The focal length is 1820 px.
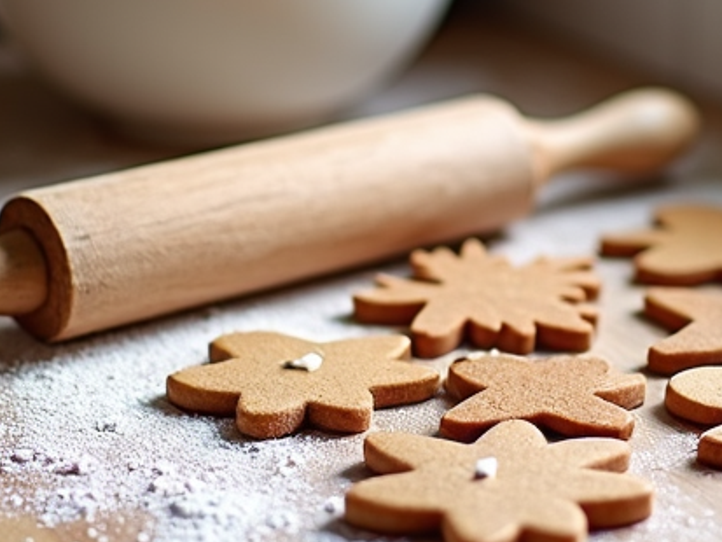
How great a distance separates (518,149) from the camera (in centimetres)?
99

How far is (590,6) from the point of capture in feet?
4.63

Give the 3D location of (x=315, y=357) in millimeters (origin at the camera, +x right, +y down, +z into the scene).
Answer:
(-20, 38, 824)

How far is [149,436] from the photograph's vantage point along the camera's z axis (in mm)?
783

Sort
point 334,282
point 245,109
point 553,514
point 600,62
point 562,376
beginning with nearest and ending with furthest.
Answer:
point 553,514 → point 562,376 → point 334,282 → point 245,109 → point 600,62

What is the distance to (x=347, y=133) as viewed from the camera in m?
0.97

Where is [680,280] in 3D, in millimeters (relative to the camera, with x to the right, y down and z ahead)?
(164, 5, 928)

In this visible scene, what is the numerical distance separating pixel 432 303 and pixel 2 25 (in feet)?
1.31

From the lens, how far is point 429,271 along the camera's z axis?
0.93m

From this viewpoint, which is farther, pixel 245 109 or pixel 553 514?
pixel 245 109

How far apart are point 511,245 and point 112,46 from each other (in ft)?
0.91

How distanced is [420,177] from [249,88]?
201 mm

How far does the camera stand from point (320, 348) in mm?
841

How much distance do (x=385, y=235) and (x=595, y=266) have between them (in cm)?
12

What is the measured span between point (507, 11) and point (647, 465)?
0.84 metres

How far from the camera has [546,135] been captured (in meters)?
1.02

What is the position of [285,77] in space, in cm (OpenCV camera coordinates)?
(-5, -12, 112)

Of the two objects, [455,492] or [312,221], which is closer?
[455,492]

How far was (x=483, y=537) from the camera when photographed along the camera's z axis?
65 centimetres

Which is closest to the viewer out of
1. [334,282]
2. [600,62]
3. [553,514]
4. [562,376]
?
[553,514]

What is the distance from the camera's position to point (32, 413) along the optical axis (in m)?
0.81

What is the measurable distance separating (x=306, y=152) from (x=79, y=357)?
161mm

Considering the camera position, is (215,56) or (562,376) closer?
(562,376)
